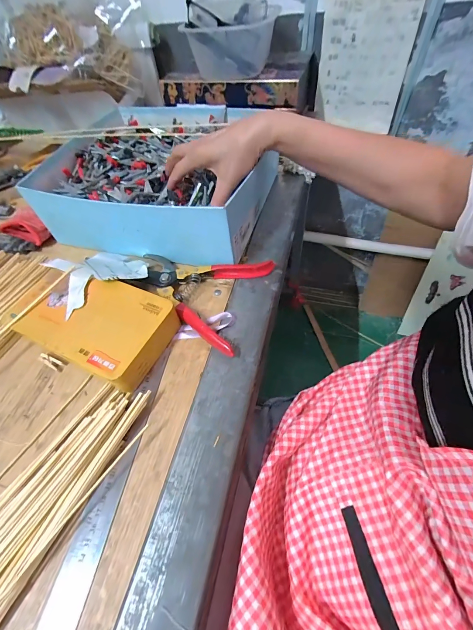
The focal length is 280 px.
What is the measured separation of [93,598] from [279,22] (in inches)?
35.87

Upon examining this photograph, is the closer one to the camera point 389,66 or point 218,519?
point 218,519

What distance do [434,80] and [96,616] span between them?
985 mm

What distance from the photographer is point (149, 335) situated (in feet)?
0.980

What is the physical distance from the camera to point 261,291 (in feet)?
1.207

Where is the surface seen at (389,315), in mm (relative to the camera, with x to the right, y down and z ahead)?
(562, 2, 1047)

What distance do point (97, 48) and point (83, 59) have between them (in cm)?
5.3

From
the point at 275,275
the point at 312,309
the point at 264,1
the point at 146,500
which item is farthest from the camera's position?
the point at 312,309

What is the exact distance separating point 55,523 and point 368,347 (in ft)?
3.311

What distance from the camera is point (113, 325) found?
0.310 m

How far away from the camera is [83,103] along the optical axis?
62.3 cm

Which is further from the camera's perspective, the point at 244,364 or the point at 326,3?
the point at 326,3

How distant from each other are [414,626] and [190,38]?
815 mm

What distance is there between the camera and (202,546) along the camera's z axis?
22.6 centimetres

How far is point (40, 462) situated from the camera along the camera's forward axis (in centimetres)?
26.7

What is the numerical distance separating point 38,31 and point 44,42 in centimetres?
4.1

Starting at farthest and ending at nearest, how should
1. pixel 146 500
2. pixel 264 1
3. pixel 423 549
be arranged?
pixel 264 1 > pixel 146 500 > pixel 423 549

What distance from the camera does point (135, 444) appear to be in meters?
0.258

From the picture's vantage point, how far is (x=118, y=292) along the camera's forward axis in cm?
33.5

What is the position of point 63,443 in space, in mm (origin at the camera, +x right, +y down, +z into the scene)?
(-165, 123, 271)

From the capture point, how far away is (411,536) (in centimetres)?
21.0

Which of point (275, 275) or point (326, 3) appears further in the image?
point (326, 3)

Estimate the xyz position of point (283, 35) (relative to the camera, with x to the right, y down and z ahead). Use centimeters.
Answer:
(9.9, -58.3, 59.3)
